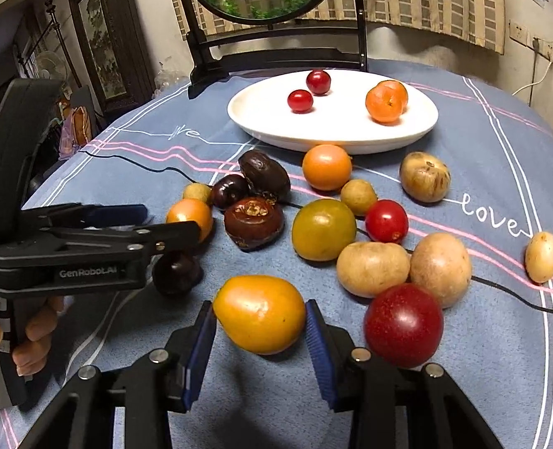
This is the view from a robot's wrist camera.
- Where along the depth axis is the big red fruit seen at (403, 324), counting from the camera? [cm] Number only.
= 9.5
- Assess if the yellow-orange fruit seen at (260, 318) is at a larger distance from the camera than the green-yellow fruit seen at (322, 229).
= no
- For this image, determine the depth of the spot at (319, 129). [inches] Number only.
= 10.6
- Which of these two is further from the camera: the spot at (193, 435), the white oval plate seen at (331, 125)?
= white oval plate seen at (331, 125)
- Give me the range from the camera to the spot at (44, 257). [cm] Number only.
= 7.3
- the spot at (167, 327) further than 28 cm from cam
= no
